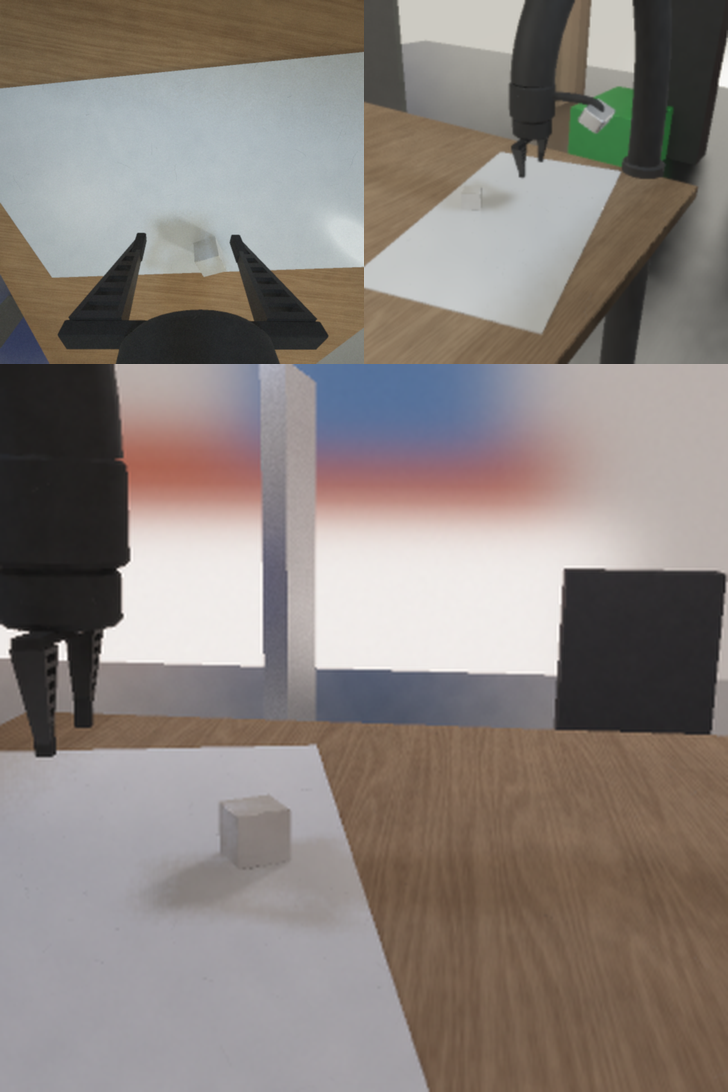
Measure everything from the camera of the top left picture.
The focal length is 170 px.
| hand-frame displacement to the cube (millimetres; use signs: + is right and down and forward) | [29, 84, 48] |
